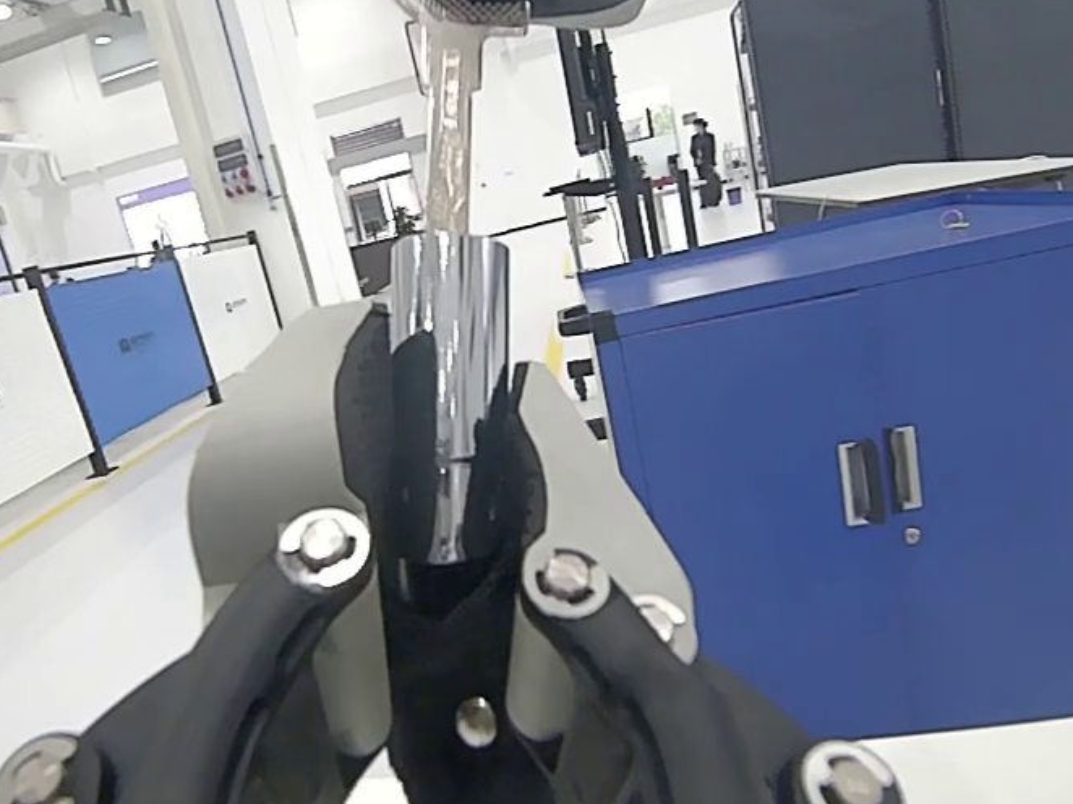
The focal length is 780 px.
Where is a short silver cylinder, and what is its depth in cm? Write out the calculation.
Pixel: (451, 282)
Endpoints: (450, 234), (450, 563)
Size in the image = 563 - 234 = 329 px
Actual size ≈ 4.9 cm
Distance = focal length · actual size / size in the image = 780 · 4.9 / 329 = 11.6 cm
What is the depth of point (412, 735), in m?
0.110
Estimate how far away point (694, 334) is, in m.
0.945
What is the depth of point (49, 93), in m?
6.246
